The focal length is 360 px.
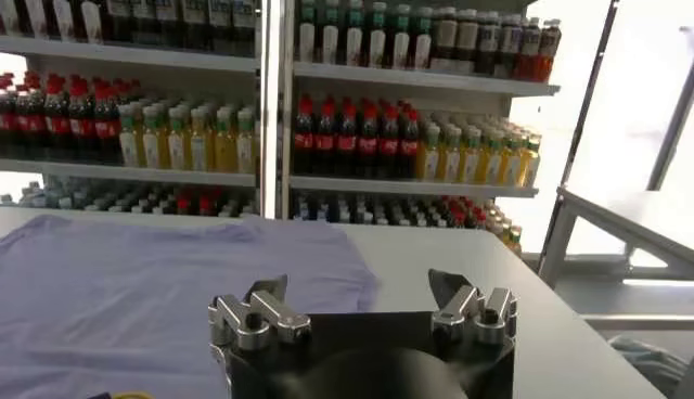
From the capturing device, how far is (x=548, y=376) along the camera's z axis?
1.016 ft

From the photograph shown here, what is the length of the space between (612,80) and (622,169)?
544mm

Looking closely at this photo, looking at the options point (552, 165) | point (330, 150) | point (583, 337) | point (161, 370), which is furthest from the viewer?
point (552, 165)

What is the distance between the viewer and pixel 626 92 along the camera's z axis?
1866 mm

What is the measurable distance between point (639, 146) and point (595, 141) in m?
0.27

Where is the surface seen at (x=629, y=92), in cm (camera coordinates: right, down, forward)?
(147.9, -57.5, 186.7)

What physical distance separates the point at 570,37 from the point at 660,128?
0.85 metres

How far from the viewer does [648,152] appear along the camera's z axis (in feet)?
6.59

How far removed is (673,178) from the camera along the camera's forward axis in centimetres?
203.5

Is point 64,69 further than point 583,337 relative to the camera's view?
Yes

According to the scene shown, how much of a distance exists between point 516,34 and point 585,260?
1.50 metres

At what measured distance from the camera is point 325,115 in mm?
936

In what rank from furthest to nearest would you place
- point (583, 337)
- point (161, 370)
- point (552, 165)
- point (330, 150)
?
point (552, 165), point (330, 150), point (583, 337), point (161, 370)

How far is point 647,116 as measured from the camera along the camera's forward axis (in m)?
1.93

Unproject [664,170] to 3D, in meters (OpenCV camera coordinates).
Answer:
(1.796, -0.173, 2.017)

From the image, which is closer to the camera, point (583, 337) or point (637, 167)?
point (583, 337)

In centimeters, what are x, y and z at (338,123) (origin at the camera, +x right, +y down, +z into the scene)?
(-3.2, -20.9, 95.3)

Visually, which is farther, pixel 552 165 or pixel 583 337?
pixel 552 165

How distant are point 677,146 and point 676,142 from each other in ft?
0.09

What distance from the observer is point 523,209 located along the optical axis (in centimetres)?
184.0

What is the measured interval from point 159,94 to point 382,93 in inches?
25.52

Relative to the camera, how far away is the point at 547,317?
1.264ft

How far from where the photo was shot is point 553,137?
1830mm
